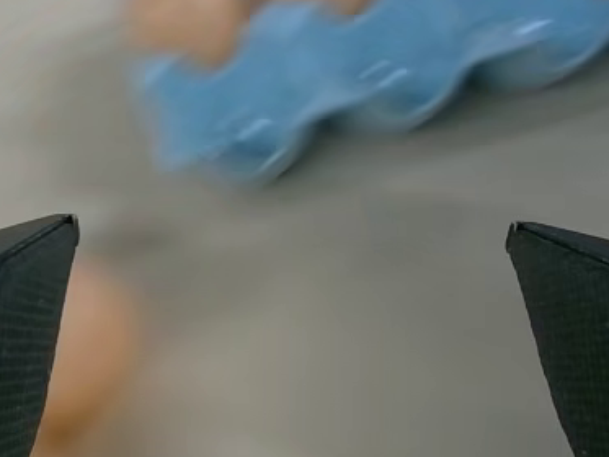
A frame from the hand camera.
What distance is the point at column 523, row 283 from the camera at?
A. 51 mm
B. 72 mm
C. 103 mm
C. 103 mm
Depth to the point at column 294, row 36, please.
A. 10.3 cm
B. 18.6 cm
B. 18.6 cm
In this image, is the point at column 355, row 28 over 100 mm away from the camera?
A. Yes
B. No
A. Yes
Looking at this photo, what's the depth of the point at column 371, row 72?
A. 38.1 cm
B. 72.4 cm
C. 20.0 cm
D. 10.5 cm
C. 20.0 cm
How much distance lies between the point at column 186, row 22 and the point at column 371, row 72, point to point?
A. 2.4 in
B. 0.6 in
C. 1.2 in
A. 2.4 in
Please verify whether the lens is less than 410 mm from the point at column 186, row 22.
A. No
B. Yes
B. Yes
